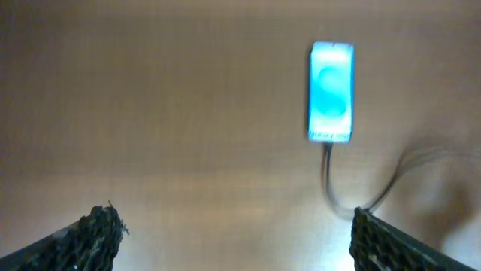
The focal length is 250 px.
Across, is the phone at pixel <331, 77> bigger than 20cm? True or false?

false

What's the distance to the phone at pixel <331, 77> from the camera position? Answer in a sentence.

Seen from the camera, the phone at pixel <331, 77> lies at a depth of 41.5cm.

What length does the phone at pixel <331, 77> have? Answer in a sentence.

At full length, the phone at pixel <331, 77> measures close to 17.5cm.

